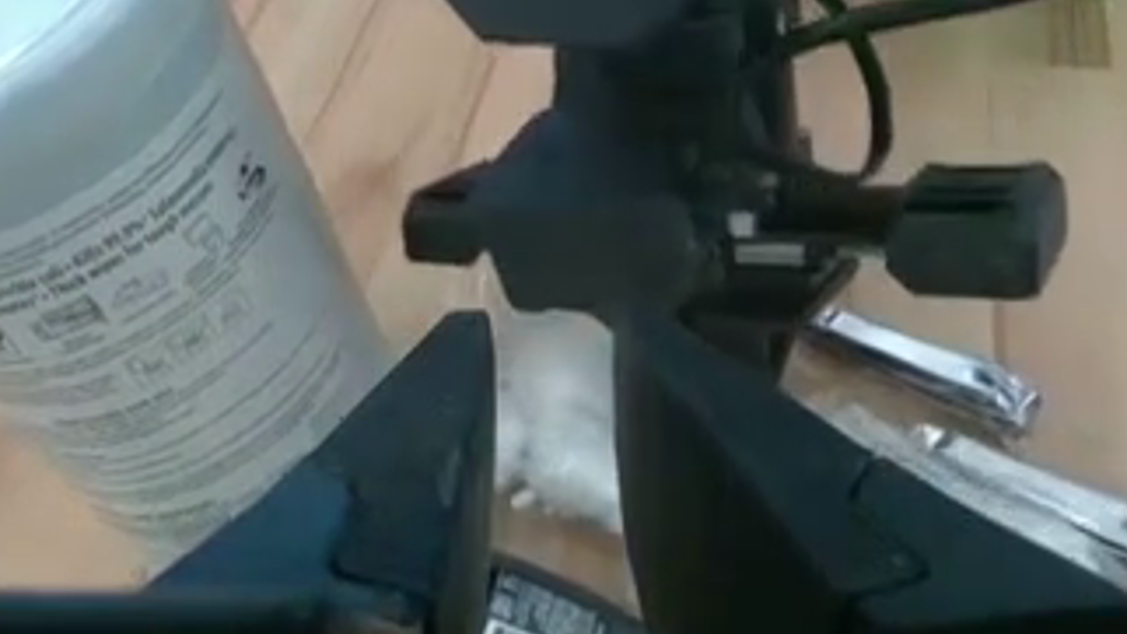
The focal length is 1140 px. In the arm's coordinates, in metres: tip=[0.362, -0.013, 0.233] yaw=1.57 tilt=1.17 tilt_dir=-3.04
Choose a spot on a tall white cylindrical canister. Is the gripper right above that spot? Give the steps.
Tall white cylindrical canister: at (54, 239)
Going straight down, the gripper lands: below the image
Offset right in the image ~ -0.110 m
Offset up in the image ~ 0.091 m
Image right, in the arm's axes = (cos(yaw), sin(yaw)) = (cos(1.57), sin(1.57)) = (0.001, 1.000)
Image up, in the arm's axes = (-sin(yaw), cos(yaw)) = (-1.000, 0.001)
Move = offset right * image right + offset up * image up = -0.110 * (0.001, 1.000) + 0.091 * (-1.000, 0.001) = (-0.091, -0.110) m
New position = tip + move = (0.362, -0.013) + (-0.091, -0.110) = (0.271, -0.123) m
Length of the move = sqrt((-0.091)**2 + (-0.110)**2) = 0.143 m
Lined up (within 0.02 m)? 0.143 >= 0.02, so no
